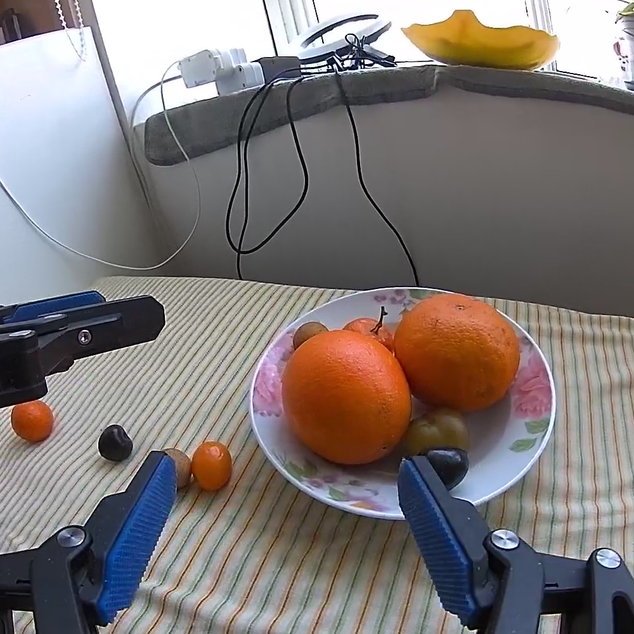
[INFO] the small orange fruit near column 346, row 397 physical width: 62 mm.
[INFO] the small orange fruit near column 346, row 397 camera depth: 174 mm.
